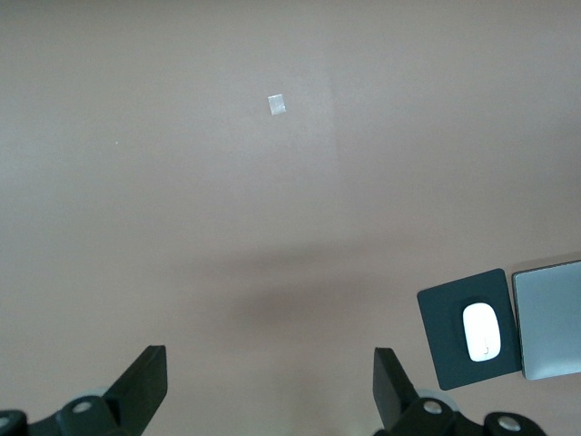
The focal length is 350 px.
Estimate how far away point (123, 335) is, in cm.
64.8
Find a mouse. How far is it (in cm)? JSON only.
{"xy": [478, 317], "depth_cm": 62.1}
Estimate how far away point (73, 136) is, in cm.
59.4
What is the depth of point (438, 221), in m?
0.612
